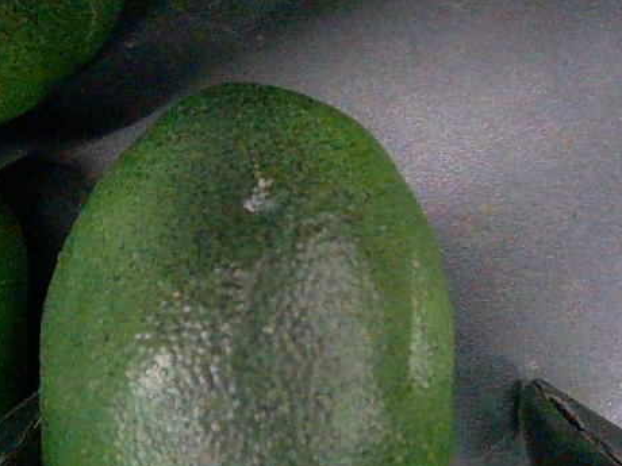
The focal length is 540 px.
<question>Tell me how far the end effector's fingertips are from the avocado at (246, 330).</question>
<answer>Approximately 4 cm.</answer>
